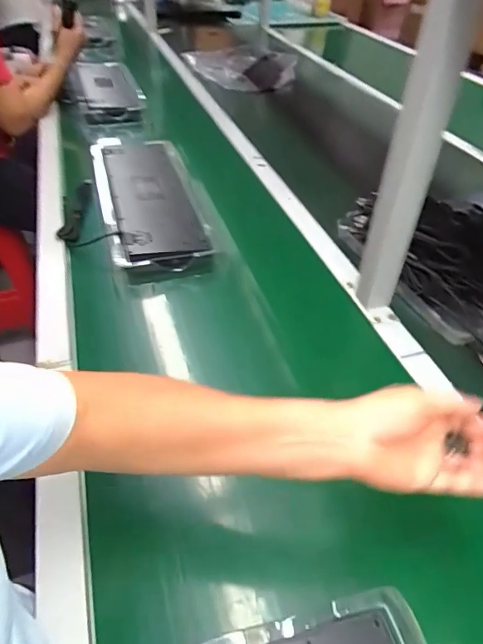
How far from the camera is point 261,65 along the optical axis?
1.844m

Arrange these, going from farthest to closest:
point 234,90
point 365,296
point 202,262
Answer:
point 234,90
point 202,262
point 365,296

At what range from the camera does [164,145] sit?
106.7 centimetres

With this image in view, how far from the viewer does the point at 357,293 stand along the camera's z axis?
683 millimetres

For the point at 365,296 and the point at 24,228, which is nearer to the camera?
the point at 365,296

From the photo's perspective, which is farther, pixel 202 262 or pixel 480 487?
pixel 202 262

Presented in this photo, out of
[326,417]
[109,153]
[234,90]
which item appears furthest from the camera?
[234,90]

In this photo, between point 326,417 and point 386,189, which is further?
point 386,189

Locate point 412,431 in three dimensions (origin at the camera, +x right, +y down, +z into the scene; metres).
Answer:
(0.125, 0.080, 0.340)

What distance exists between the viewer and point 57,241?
818 mm

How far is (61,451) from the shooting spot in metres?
0.368

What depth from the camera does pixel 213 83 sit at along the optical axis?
65.92 inches

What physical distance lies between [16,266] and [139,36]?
1553 mm

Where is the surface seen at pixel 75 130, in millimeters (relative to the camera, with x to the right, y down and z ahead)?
(-483, -556, 1351)

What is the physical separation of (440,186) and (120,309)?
0.827 meters

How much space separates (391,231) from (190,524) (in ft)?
1.416

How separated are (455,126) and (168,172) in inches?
50.75

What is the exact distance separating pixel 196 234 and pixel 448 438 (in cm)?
53.3

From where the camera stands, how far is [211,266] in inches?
29.61

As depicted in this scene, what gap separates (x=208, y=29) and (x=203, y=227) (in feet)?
6.987

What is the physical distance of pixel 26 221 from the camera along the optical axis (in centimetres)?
139.9

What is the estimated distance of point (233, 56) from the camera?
181.9 centimetres

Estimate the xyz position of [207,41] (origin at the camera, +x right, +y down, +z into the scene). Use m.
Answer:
(-0.177, -1.439, 2.389)
